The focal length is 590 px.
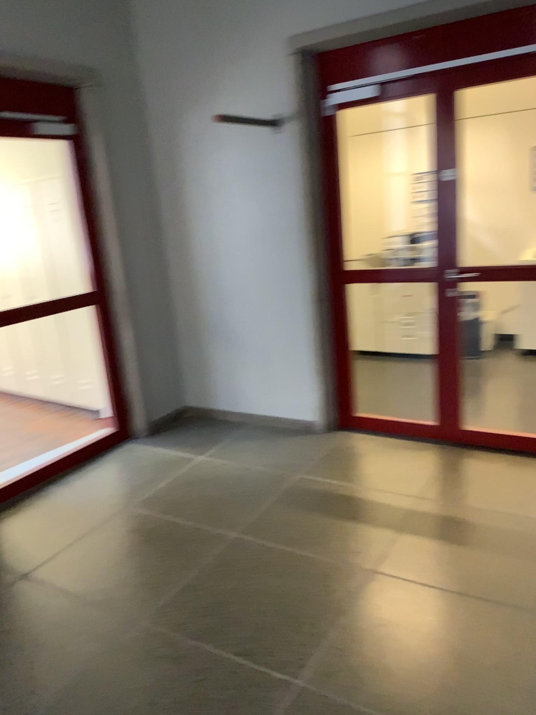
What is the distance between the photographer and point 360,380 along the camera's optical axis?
3.97m

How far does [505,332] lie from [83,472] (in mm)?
2709

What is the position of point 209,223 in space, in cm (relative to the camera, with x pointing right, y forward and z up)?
(-40, 416, 89)

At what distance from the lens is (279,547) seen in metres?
2.75

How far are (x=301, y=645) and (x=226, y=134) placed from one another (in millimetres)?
3087

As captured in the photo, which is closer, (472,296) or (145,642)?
(145,642)

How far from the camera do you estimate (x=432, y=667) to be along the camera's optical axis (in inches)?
78.5

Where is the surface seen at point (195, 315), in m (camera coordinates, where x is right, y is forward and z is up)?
(-0.53, 4.39, 0.25)

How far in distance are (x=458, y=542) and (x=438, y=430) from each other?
111 centimetres

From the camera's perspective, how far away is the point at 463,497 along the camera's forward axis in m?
3.03

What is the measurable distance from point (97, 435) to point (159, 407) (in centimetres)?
55

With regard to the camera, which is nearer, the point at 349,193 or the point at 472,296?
the point at 472,296

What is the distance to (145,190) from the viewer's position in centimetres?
420

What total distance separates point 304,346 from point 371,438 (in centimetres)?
76

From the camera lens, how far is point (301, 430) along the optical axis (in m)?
4.15

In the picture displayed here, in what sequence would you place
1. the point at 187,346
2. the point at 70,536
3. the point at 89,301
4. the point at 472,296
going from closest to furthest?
the point at 70,536 → the point at 472,296 → the point at 89,301 → the point at 187,346

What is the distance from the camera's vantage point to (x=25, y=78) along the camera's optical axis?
3.43 m

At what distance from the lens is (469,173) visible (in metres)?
3.28

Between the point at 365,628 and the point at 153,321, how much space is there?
2812 mm

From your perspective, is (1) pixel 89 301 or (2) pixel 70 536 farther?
(1) pixel 89 301

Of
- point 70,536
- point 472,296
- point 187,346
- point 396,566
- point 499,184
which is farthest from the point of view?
point 187,346

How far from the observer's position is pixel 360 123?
3506 millimetres

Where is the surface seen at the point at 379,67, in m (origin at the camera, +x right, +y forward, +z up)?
(0.64, 3.36, 1.60)
